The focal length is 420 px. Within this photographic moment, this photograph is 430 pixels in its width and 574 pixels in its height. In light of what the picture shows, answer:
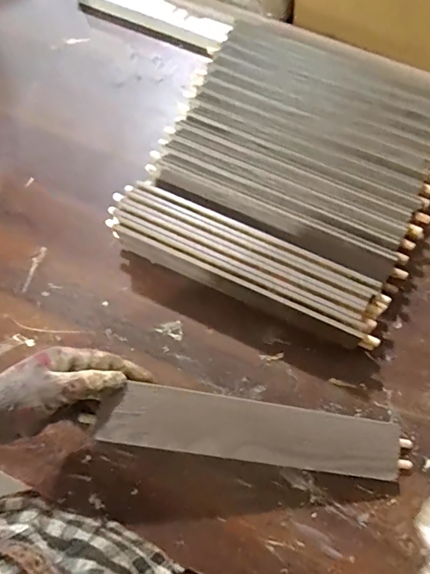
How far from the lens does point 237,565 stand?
14.93 inches

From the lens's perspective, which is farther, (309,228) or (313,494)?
(309,228)

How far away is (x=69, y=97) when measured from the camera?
619 millimetres

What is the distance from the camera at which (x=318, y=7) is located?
1.847ft

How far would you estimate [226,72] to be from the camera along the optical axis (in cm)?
53.2

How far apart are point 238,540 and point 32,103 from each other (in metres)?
0.605

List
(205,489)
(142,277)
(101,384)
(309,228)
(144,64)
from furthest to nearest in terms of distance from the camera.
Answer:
(144,64)
(142,277)
(309,228)
(205,489)
(101,384)

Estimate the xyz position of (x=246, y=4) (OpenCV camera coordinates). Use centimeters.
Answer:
(4.9, -36.9, 59.6)

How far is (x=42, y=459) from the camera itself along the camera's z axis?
0.440m

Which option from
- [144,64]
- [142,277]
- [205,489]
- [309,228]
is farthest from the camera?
[144,64]

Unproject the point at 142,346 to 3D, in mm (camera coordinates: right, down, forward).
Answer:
(-77, 70, 474)

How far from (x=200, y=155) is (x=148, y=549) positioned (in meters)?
0.404

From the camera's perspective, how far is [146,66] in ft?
2.030

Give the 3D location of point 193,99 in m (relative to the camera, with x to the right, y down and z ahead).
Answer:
(-0.020, -0.215, 0.525)

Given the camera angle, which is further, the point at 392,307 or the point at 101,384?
the point at 392,307

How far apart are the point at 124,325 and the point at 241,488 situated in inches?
8.59

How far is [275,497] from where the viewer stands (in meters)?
0.394

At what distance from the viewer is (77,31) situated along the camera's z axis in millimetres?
649

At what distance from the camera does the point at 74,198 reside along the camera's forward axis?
1.844 ft

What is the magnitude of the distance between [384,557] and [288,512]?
0.323 ft

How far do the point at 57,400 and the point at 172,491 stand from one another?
0.515 ft

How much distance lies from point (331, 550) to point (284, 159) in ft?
1.350

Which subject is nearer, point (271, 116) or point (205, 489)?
point (205, 489)
